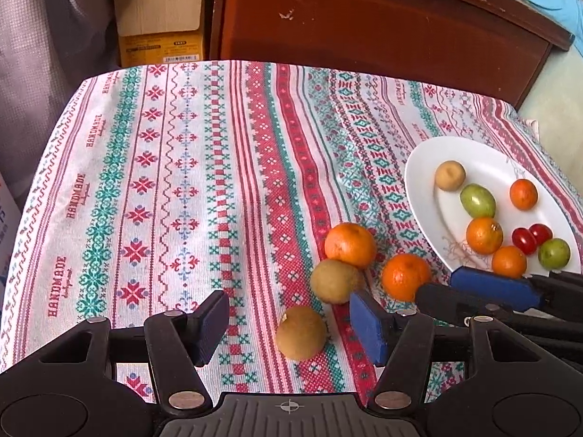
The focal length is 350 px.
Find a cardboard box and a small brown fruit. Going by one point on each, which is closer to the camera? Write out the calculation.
Cardboard box: pixel (162, 22), depth ≈ 40.6 cm
Small brown fruit: pixel (302, 331), depth ≈ 17.5 cm
Compare the depths: 17.5 < 40.6
Answer: small brown fruit
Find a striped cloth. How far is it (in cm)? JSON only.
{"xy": [181, 182], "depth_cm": 24.8}
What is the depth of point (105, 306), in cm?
17.6
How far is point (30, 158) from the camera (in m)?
0.409
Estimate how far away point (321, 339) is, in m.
0.178
